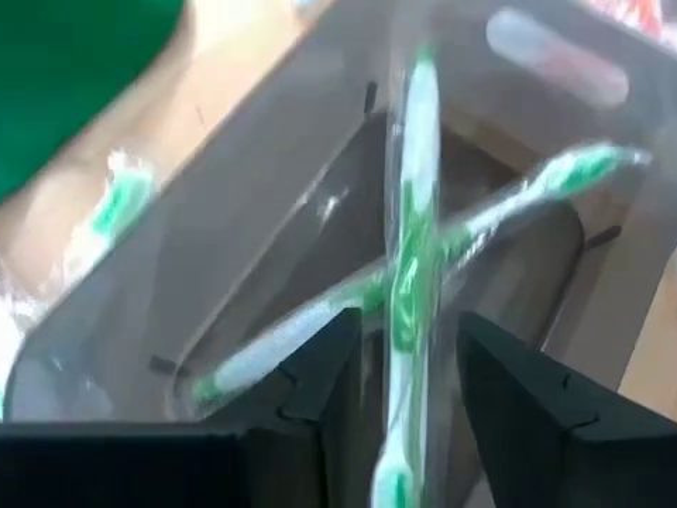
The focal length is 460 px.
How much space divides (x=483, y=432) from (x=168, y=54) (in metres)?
0.222

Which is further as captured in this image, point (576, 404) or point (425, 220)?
point (425, 220)

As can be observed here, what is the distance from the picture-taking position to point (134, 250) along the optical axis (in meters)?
0.190

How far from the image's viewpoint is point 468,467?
0.171 m

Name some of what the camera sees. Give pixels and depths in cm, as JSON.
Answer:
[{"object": "green-and-white wrapped toothbrush", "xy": [409, 212], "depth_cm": 16.4}]

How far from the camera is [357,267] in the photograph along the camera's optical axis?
19.2cm

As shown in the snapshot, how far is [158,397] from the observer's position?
6.81 inches

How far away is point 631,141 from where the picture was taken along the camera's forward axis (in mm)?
174

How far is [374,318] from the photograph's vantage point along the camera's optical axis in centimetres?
17.4

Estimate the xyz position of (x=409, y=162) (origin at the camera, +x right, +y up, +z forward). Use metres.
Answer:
(0.027, 0.034, 0.168)

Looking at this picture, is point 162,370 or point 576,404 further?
point 162,370

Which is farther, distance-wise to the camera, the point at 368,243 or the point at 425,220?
the point at 368,243

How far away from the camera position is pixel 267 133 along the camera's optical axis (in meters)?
0.215

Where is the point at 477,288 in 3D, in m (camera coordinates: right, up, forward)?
(0.060, -0.015, 0.194)

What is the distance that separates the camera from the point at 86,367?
17.5 centimetres

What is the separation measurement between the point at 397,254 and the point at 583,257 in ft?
0.326

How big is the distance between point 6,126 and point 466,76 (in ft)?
0.646

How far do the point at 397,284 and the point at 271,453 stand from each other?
125 millimetres
